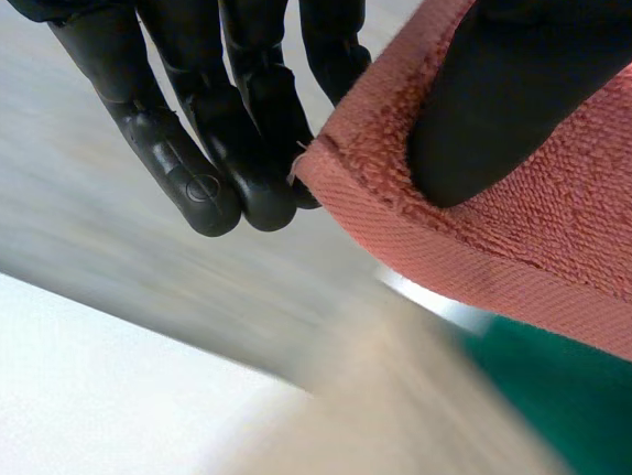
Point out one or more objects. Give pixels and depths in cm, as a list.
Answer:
- beige cloth (424,430): 20.1 cm

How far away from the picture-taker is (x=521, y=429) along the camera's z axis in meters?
0.190

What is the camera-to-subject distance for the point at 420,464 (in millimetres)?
189

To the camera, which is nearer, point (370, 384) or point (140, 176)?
point (370, 384)

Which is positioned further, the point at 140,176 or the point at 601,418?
the point at 140,176

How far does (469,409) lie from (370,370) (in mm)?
62

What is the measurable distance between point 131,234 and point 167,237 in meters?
0.043

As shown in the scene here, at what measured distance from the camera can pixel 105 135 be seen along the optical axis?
19.39 inches

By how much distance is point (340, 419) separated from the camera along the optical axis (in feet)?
0.778

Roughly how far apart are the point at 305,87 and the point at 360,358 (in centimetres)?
39.1

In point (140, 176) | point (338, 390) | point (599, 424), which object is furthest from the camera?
point (140, 176)

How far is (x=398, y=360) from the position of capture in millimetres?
239

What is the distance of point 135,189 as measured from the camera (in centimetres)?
51.8

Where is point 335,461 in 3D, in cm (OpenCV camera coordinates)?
(1.0, 11.3, 21.8)

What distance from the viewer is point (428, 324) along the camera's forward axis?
0.827 ft

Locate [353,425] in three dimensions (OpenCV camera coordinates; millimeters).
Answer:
(20, 99, 227)

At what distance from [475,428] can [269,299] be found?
44.5cm

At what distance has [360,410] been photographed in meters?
0.231
